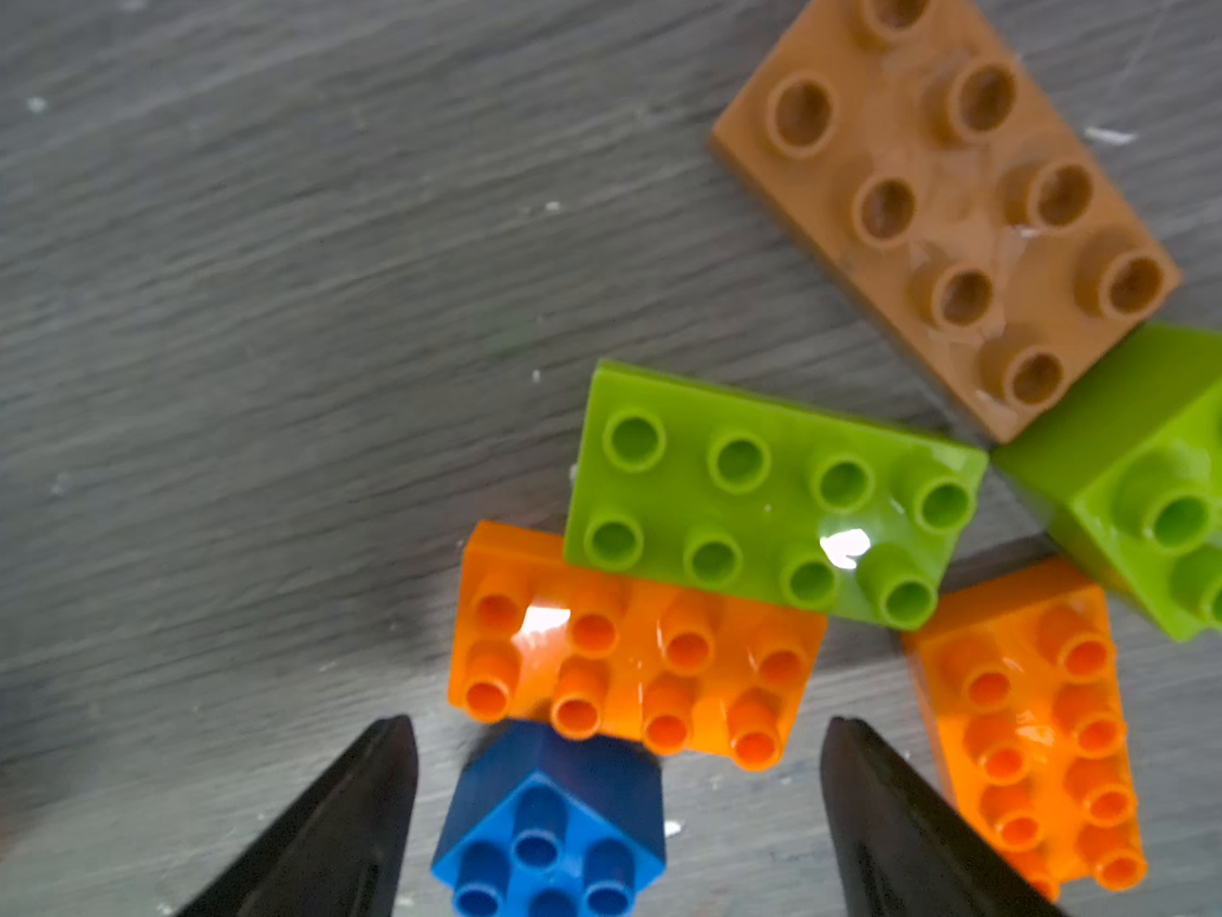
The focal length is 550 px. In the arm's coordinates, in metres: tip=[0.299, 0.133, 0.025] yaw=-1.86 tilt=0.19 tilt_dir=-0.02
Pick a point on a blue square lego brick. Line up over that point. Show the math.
Blue square lego brick: at (552, 837)
Going straight down, the gripper lands at: (642, 743)
Gap right in the image ≈ -0.014 m
Gap up in the image ≈ -0.012 m
Image right, in the arm's axes = (cos(yaw), sin(yaw)) = (cos(-1.86), sin(-1.86)) = (-0.285, -0.958)
Image up, in the arm's axes = (-sin(yaw), cos(yaw)) = (0.958, -0.285)
Move = gap right · image right + gap up · image up = -0.014 · (-0.285, -0.958) + (-0.012) · (0.958, -0.285) = (-0.008, 0.017) m
New position = tip + move = (0.299, 0.133) + (-0.008, 0.017) = (0.291, 0.150) m
Length of the move = √((-0.008)² + 0.017²) = 0.019 m
Lined up before the move (within 0.02 m)? 0.019 < 0.02, so yes
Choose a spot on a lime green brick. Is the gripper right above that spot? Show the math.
Lime green brick: at (757, 498)
Going straight down, the gripper lands at: (642, 743)
Gap right in the image ≈ 0.018 m
Gap up in the image ≈ 0.043 m
Image right, in the arm's axes = (cos(yaw), sin(yaw)) = (cos(-1.86), sin(-1.86)) = (-0.285, -0.958)
Image up, in the arm's axes = (-sin(yaw), cos(yaw)) = (0.958, -0.285)
Move = gap right · image right + gap up · image up = 0.018 · (-0.285, -0.958) + 0.043 · (0.958, -0.285) = (0.036, -0.029) m
New position = tip + move = (0.299, 0.133) + (0.036, -0.029) = (0.335, 0.104) m
Length of the move = √(0.036² + (-0.029)²) = 0.046 m
Lined up (within 0.02 m)? 0.046 ≥ 0.02, so no
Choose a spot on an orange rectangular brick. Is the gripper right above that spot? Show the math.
Orange rectangular brick: at (893, 132)
Going straight down, the gripper lands at: (642, 743)
Gap right in the image ≈ 0.031 m
Gap up in the image ≈ 0.091 m
Image right, in the arm's axes = (cos(yaw), sin(yaw)) = (cos(-1.86), sin(-1.86)) = (-0.285, -0.958)
Image up, in the arm's axes = (-sin(yaw), cos(yaw)) = (0.958, -0.285)
Move = gap right · image right + gap up · image up = 0.031 · (-0.285, -0.958) + 0.091 · (0.958, -0.285) = (0.078, -0.056) m
New position = tip + move = (0.299, 0.133) + (0.078, -0.056) = (0.377, 0.077) m
Length of the move = √(0.078² + (-0.056)²) = 0.096 m
Lined up (within 0.02 m)? 0.096 ≥ 0.02, so no
